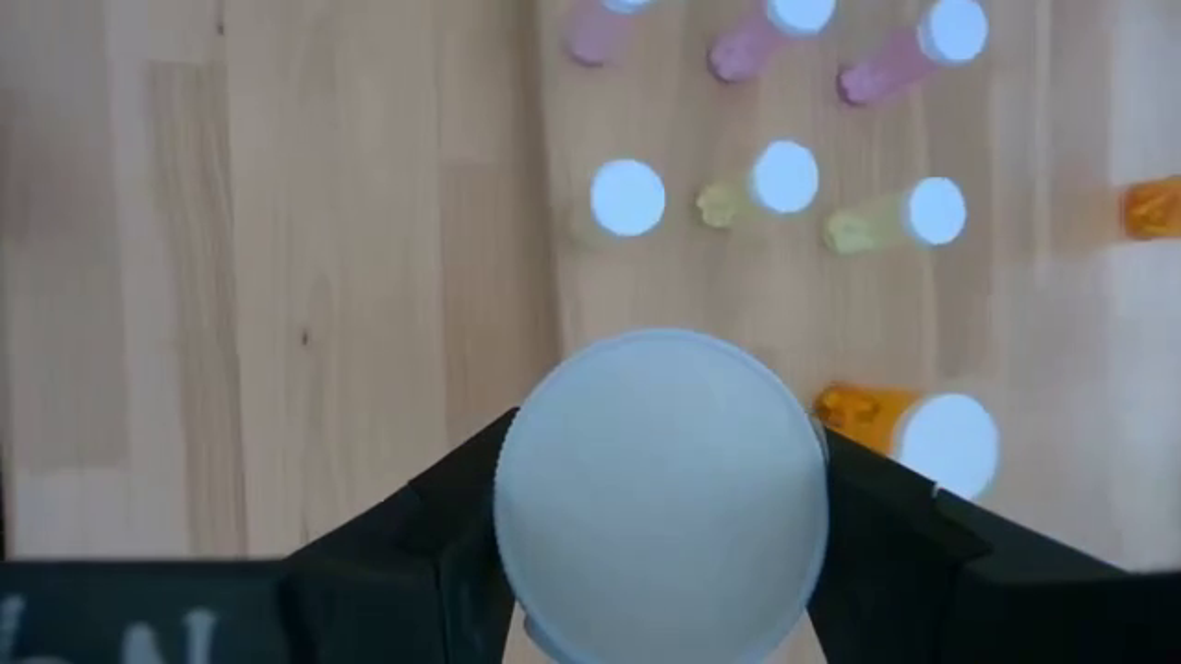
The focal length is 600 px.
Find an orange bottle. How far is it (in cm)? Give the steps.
Position in the image: (1150, 196)
Endpoints: (1151, 181), (1151, 238)
Size in the image = 238 − 181 = 57 px
Physical size ≈ 3.6 cm
Distance from the camera = focal length × physical size ÷ size in the image = 600 × 3.6 ÷ 57 = 37.9 cm
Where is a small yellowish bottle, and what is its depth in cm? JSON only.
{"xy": [777, 190], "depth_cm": 22.1}
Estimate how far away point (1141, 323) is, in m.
0.403
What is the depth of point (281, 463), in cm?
28.4
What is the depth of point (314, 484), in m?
0.288
